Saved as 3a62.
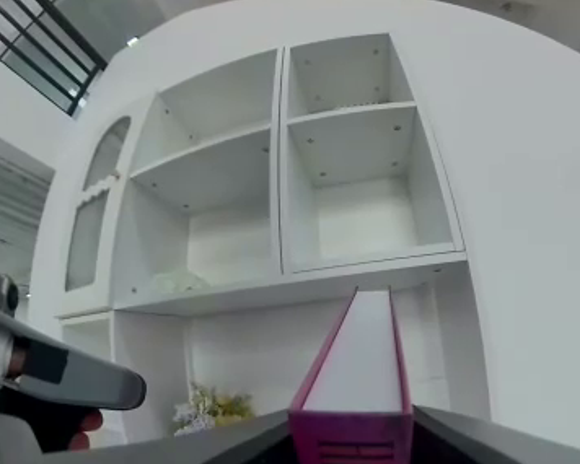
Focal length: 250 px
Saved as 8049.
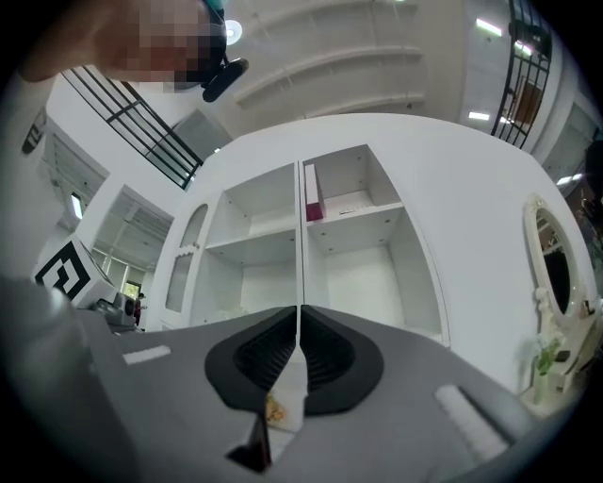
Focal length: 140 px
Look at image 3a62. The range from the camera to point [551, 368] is 30.2cm.
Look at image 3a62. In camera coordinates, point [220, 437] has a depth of 6.1cm.
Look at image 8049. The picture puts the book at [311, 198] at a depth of 33.5cm.
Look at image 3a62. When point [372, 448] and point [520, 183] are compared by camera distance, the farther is point [520, 183].
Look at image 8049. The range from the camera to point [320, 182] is 62.7cm.
